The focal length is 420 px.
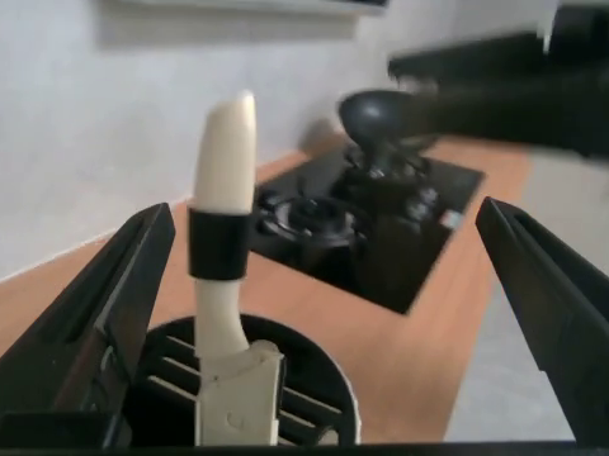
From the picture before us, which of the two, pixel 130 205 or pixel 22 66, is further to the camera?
pixel 130 205

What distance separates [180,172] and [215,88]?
174mm

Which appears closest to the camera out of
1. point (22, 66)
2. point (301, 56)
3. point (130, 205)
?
point (22, 66)

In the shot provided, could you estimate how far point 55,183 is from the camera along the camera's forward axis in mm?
610

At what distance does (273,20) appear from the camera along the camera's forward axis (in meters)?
0.85

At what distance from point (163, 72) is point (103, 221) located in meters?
0.27

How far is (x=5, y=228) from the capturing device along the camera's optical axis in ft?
1.90

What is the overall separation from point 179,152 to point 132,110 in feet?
0.44

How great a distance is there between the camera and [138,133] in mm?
698

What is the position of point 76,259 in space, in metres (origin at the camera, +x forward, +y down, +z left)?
(0.629, 0.048, 0.352)

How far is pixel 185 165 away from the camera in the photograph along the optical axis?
2.624ft

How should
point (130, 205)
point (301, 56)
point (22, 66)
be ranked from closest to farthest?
point (22, 66) → point (130, 205) → point (301, 56)

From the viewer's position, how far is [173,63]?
69.8 cm

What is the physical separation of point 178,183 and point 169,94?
168mm

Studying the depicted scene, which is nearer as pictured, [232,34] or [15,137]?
[15,137]

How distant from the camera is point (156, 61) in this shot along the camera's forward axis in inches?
26.45

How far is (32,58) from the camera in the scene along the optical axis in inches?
20.71

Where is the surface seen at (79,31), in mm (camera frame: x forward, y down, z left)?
(559, -271, 309)

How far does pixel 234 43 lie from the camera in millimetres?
785

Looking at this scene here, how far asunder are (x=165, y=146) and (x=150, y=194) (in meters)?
0.09

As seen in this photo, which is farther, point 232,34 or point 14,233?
point 232,34

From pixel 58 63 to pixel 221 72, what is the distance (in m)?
0.30

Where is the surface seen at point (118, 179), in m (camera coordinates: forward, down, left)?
(0.699, -0.084, 0.318)
